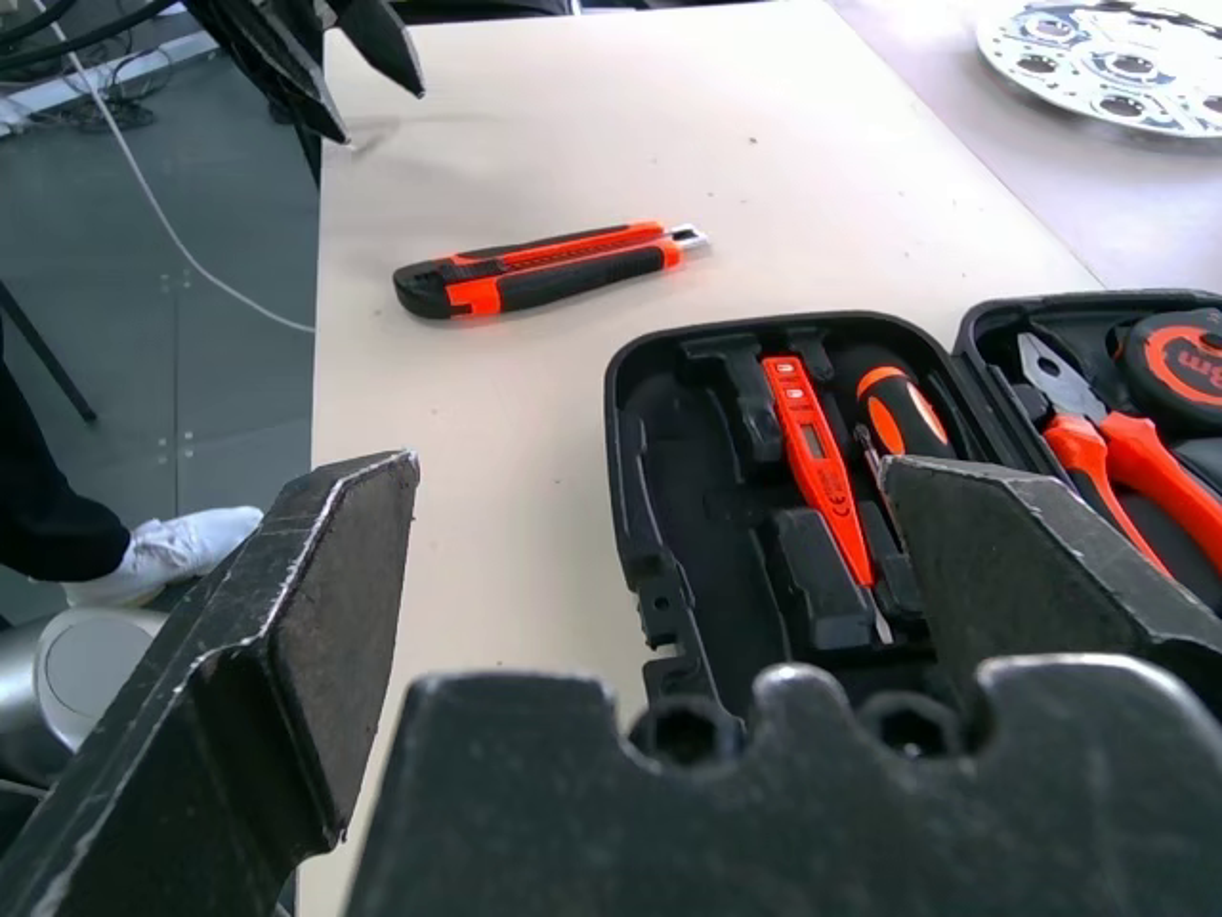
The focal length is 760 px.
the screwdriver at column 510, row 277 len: 14.9 centimeters.
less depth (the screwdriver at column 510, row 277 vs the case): The case.
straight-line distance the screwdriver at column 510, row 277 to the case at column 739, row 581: 17.1 centimeters.
